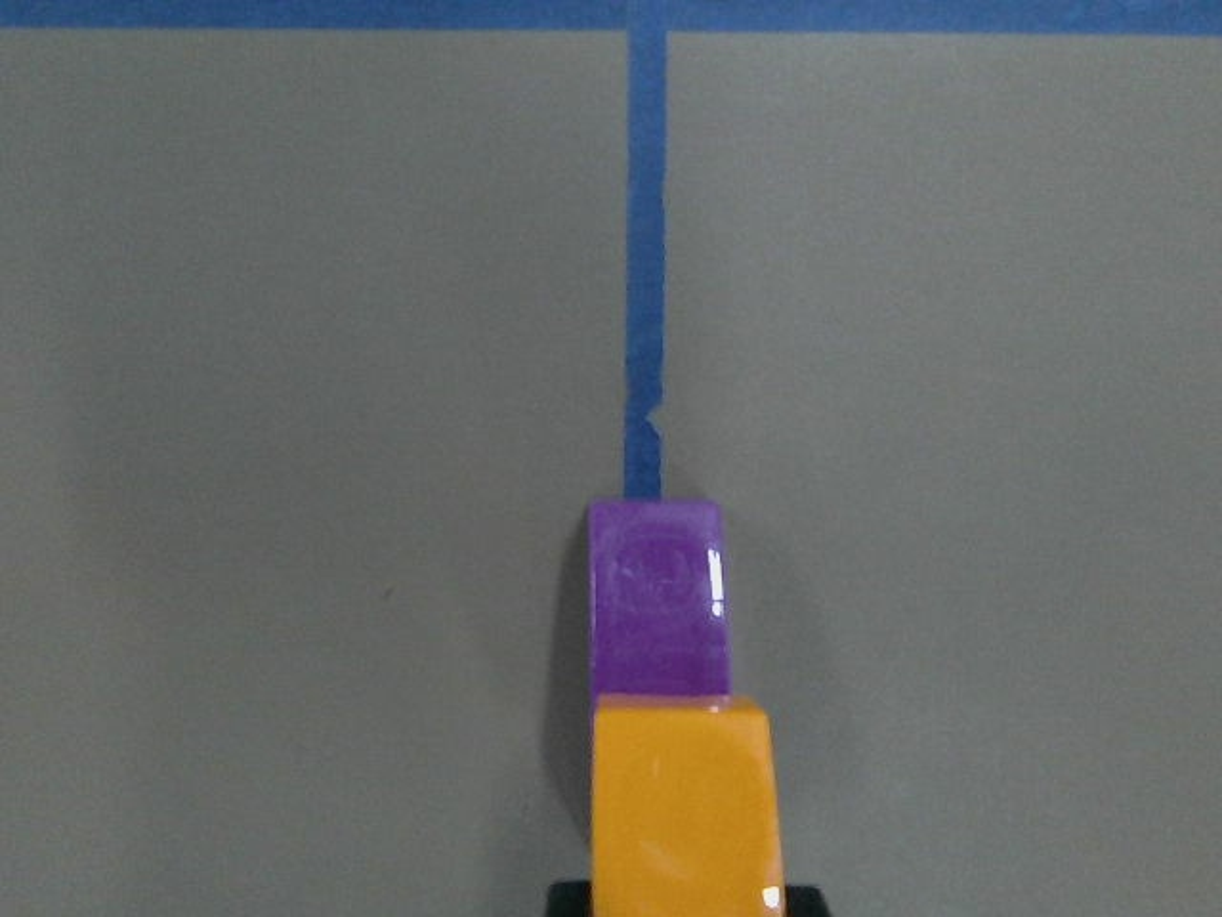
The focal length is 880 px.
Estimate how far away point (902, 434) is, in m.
0.228
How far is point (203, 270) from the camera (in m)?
0.226
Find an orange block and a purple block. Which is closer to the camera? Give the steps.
Orange block: pixel (684, 784), depth ~ 15.0 cm
Purple block: pixel (659, 612), depth ~ 19.7 cm
Depths: 15.0 < 19.7
Answer: orange block
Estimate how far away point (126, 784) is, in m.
0.228
